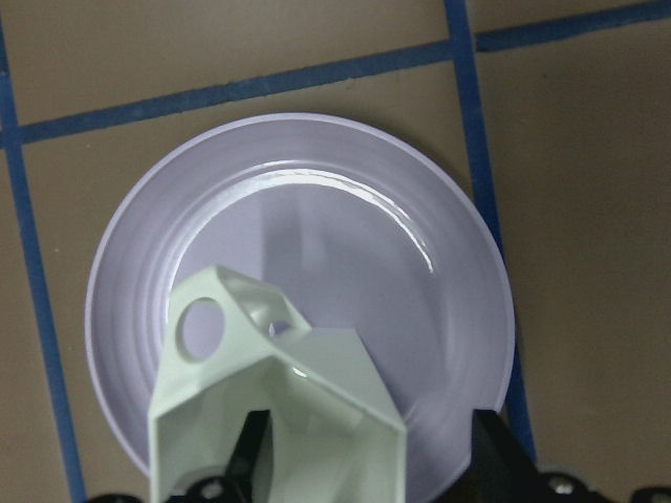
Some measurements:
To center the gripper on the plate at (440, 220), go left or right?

right

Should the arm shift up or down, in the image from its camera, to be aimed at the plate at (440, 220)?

up

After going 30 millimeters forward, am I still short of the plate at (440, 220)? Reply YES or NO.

YES

